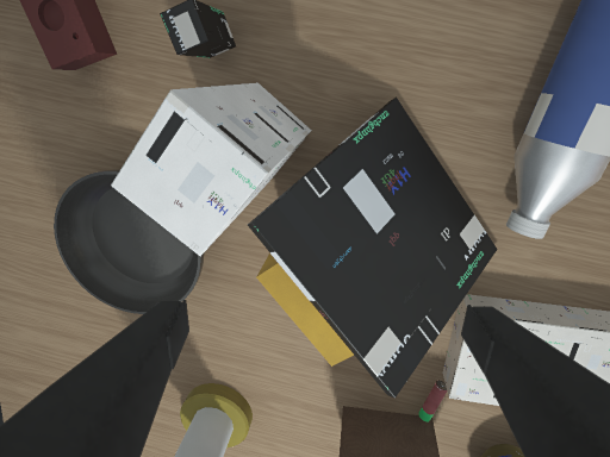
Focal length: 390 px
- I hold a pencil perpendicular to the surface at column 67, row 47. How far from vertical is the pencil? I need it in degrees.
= 0
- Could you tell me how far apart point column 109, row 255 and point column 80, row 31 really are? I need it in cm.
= 22.4
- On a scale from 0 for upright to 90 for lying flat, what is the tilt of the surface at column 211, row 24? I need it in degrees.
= 0
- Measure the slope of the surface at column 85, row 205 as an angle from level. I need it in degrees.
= 45
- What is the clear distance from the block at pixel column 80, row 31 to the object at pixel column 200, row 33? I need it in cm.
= 8.3
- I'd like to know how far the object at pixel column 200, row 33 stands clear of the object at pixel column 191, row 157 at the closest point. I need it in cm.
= 3.5
